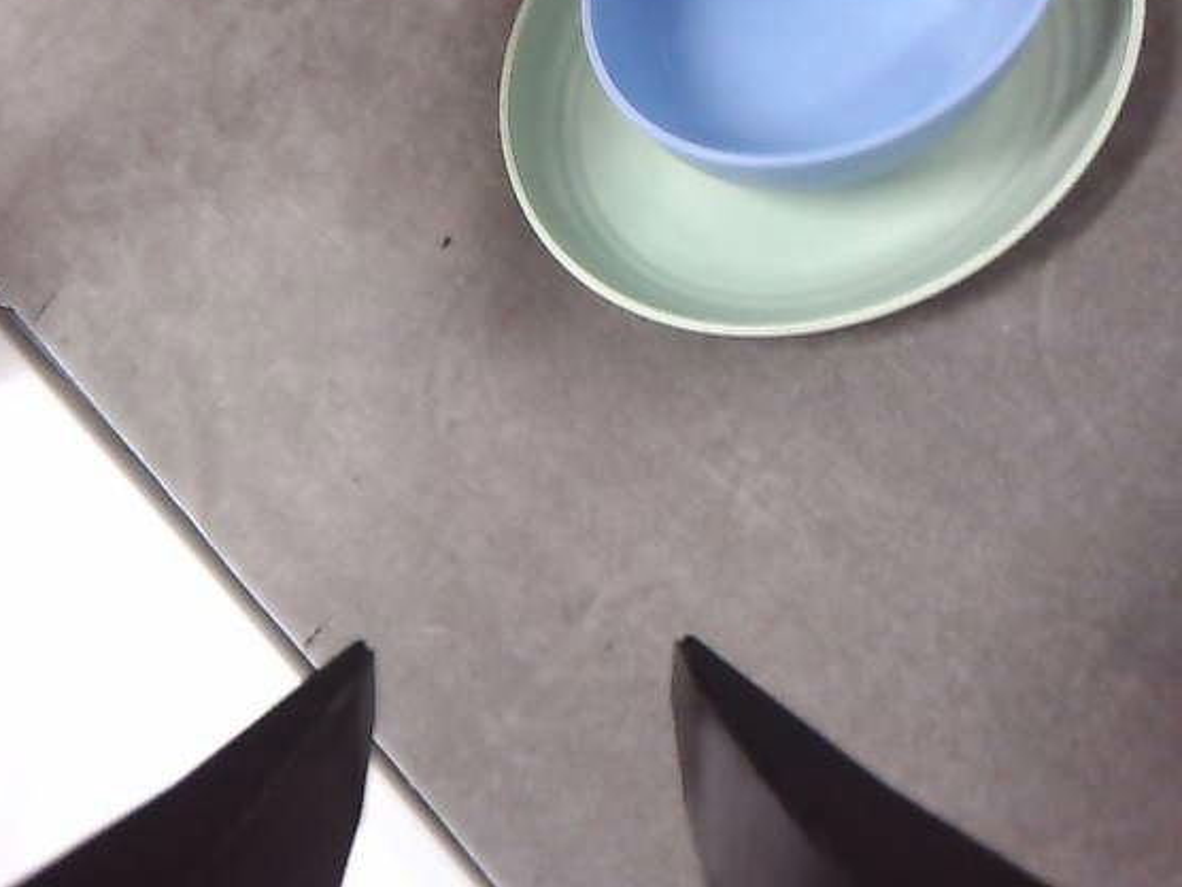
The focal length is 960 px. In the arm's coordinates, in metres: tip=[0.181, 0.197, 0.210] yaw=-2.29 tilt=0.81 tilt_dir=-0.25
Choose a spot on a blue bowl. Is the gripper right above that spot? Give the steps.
Blue bowl: at (787, 60)
Going straight down, the gripper lands at: (788, 730)
Error right in the picture ≈ 0.021 m
Error up in the picture ≈ 0.219 m
Picture right, in the arm's axes = (cos(yaw), sin(yaw)) = (cos(-2.29), sin(-2.29)) = (-0.659, -0.752)
Picture up, in the arm's axes = (-sin(yaw), cos(yaw)) = (0.752, -0.659)
Move = error right · picture right + error up · picture up = 0.021 · (-0.659, -0.752) + 0.219 · (0.752, -0.659) = (0.151, -0.160) m
New position = tip + move = (0.181, 0.197) + (0.151, -0.160) = (0.332, 0.037) m
Distance to move = √(0.151² + (-0.160)²) = 0.220 m
Lined up (within 0.02 m)? 0.220 ≥ 0.02, so no
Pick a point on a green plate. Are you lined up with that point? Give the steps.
Green plate: at (694, 252)
Going straight down, the gripper lands at: (788, 730)
Error right in the picture ≈ -0.017 m
Error up in the picture ≈ 0.156 m
Picture right, in the arm's axes = (cos(yaw), sin(yaw)) = (cos(-2.29), sin(-2.29)) = (-0.659, -0.752)
Picture up, in the arm's axes = (-sin(yaw), cos(yaw)) = (0.752, -0.659)
Move = error right · picture right + error up · picture up = -0.017 · (-0.659, -0.752) + 0.156 · (0.752, -0.659) = (0.129, -0.090) m
New position = tip + move = (0.181, 0.197) + (0.129, -0.090) = (0.310, 0.107) m
Distance to move = √(0.129² + (-0.090)²) = 0.157 m
Lined up (within 0.02 m)? 0.157 ≥ 0.02, so no
